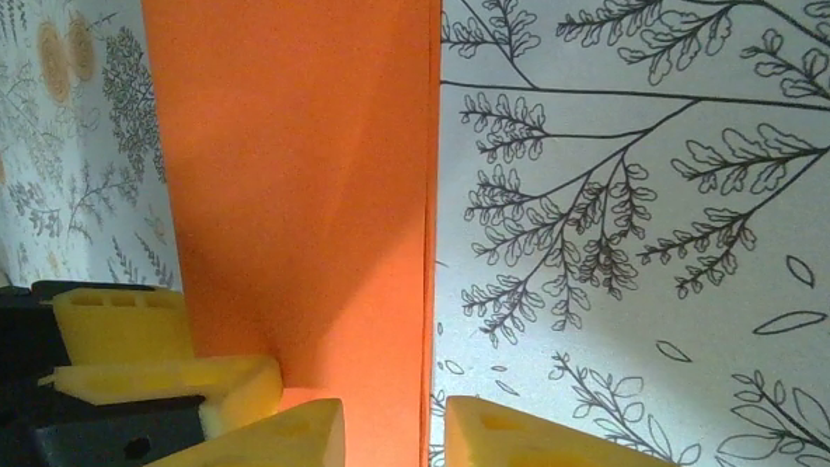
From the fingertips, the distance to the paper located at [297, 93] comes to three inches.
